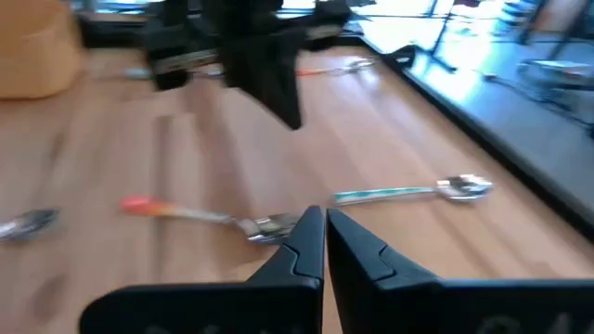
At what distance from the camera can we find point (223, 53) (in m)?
0.226

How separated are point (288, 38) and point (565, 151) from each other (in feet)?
8.553

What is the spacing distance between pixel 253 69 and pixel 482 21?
4.593 meters

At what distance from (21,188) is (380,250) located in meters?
0.340

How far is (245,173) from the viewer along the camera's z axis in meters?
0.321

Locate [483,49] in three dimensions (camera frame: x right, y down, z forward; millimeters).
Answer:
(2136, -1397, 3526)

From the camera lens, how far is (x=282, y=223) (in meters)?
0.276

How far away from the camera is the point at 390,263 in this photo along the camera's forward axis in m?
0.065

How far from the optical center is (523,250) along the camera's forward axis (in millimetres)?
288

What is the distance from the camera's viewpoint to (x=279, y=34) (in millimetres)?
239

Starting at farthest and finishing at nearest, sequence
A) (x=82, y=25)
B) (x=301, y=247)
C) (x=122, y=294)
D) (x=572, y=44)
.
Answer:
(x=572, y=44)
(x=82, y=25)
(x=301, y=247)
(x=122, y=294)

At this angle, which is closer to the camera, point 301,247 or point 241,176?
point 301,247

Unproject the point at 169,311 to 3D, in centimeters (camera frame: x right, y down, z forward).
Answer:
(-1.5, 1.6, 3.4)

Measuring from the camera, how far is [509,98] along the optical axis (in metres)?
2.625

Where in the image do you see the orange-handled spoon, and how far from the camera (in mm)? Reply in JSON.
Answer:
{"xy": [200, 215], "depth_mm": 274}

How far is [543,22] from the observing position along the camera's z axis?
3.773 meters

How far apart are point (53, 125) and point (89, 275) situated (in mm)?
216

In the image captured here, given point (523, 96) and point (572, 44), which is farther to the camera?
point (572, 44)
